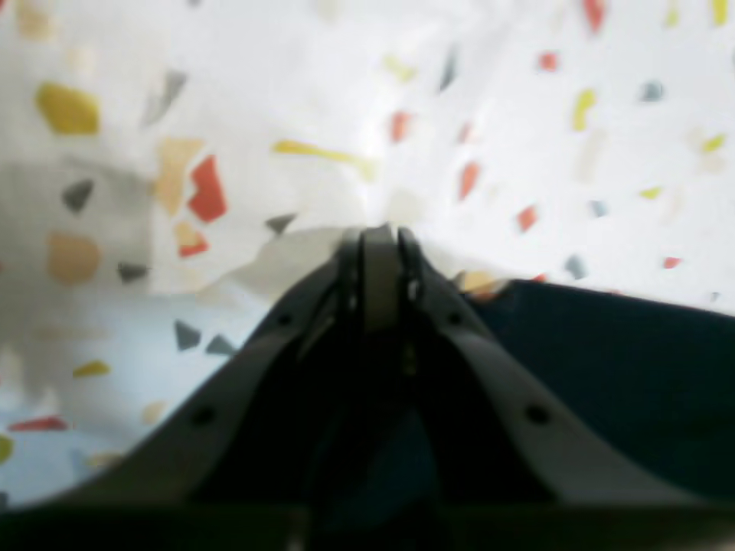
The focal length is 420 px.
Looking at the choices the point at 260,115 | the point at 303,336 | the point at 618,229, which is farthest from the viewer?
the point at 618,229

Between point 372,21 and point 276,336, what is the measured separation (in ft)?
0.272

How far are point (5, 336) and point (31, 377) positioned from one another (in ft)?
0.041

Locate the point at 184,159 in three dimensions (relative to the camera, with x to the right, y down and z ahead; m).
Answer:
(-0.046, -0.029, 0.106)

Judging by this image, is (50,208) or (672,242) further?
(672,242)

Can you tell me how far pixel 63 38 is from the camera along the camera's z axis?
0.313 ft

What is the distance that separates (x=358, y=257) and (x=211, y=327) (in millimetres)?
46

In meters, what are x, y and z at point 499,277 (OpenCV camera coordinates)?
(0.042, 0.001, 0.132)

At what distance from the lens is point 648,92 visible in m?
0.126

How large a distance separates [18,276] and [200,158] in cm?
5.4

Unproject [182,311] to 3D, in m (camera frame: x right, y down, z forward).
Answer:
(-0.051, 0.010, 0.114)

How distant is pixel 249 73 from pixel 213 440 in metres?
0.086

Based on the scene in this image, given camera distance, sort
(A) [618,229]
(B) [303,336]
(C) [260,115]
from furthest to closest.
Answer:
1. (A) [618,229]
2. (C) [260,115]
3. (B) [303,336]

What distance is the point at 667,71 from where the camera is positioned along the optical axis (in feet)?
0.412

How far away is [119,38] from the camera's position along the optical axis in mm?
97

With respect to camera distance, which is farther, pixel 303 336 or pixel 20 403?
pixel 20 403

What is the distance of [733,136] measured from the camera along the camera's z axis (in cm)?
13.6

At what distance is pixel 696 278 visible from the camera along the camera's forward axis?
14.7 cm

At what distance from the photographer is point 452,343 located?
8.1cm

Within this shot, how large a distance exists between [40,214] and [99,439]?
64mm

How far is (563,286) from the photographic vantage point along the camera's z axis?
0.453ft

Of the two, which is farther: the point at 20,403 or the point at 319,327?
the point at 20,403

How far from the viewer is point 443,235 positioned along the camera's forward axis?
12.4 centimetres
